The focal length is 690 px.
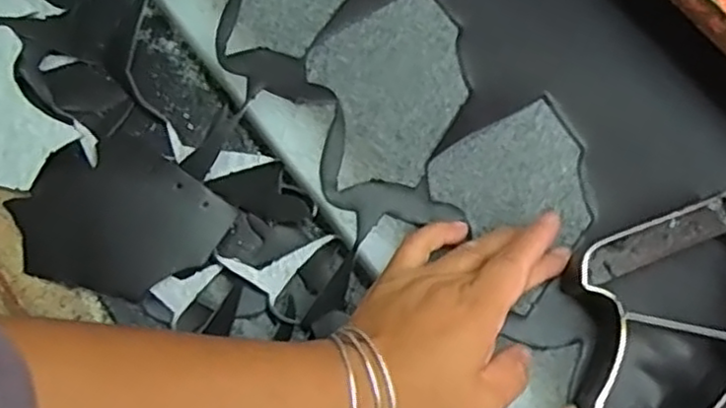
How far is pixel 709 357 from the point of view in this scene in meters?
0.422

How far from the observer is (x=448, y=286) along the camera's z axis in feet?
1.236

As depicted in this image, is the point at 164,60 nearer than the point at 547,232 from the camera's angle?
No

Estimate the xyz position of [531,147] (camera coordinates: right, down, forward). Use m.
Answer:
(0.106, -0.036, 0.447)

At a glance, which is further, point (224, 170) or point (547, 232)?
point (224, 170)

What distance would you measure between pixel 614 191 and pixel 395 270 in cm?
15.2

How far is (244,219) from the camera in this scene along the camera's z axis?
1.473 feet

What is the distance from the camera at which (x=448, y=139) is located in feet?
1.451

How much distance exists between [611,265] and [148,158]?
11.51 inches

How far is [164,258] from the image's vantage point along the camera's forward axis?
415 millimetres

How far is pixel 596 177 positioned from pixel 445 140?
0.321 ft

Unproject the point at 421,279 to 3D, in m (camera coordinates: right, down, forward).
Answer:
(0.032, 0.042, 0.389)

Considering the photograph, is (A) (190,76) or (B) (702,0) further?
(A) (190,76)

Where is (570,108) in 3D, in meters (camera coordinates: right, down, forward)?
(0.133, -0.062, 0.454)

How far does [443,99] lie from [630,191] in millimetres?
131

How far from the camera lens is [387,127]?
1.447ft

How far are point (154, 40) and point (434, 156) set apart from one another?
8.42 inches

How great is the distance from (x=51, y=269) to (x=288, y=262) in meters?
0.146

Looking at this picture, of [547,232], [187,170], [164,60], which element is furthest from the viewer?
[164,60]

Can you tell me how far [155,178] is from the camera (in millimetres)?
425

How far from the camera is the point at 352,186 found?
0.431 meters

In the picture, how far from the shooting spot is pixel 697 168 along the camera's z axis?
449mm

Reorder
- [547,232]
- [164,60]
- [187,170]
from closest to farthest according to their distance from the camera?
[547,232]
[187,170]
[164,60]
